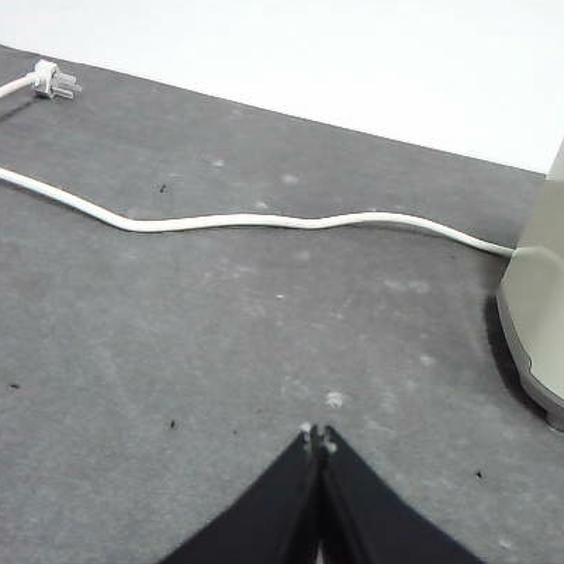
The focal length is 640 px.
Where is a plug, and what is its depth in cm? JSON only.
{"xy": [52, 82], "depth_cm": 60.7}
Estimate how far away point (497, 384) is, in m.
0.372
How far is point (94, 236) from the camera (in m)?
0.416
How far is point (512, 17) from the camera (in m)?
0.682
